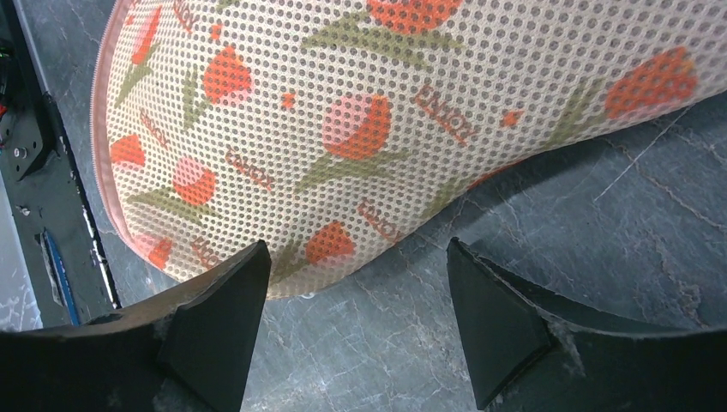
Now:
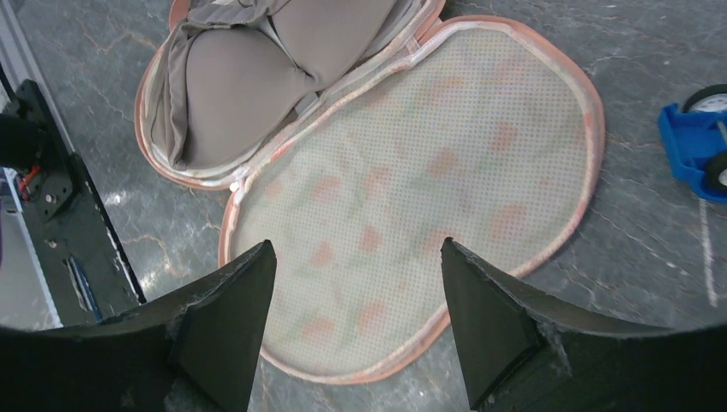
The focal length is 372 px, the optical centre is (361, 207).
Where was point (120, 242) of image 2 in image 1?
[97, 229]
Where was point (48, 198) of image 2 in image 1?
[16, 153]
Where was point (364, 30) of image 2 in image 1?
out of view
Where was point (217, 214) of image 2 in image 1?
hidden
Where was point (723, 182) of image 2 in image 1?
out of view
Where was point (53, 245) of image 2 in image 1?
[26, 212]
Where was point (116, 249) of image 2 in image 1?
[92, 237]
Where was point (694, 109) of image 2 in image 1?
out of view
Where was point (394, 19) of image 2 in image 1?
out of view
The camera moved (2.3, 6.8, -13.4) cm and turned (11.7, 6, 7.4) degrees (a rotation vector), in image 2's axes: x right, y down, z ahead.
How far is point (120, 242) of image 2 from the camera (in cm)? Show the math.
Match in image 1: (97, 229)
Lens distortion: small
With the camera's turn undone = (97, 229) rotated by (-11.7, -6, -7.4) degrees = (30, 355)
Parallax in y = 355 − 242 = 113 px
Pixels from centre = 355 − 207 = 148 px
Depth = (focal length × move down − pixels from centre × move ahead) ÷ parallax = (372 × 6.8 − 148 × (-13.4)) ÷ 113 = (2529.6 − (-1983.2)) ÷ 113 = 4512.8 ÷ 113 = 39.9 cm
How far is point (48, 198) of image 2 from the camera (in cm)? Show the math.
Match in image 1: (16, 153)
Lens distortion: small
With the camera's turn undone = (16, 153) rotated by (-11.7, -6, -7.4) degrees = (-66, 280)
Parallax in x = -66 − 48 = -114 px
Pixels from centre = -66 − 361 = -427 px
Depth = (focal length × move right − pixels from centre × move ahead) ÷ parallax = (372 × 2.3 − (-427) × (-13.4)) ÷ (-114) = (855.6 − 5721.8) ÷ (-114) = -4866.2 ÷ (-114) = 42.7 cm
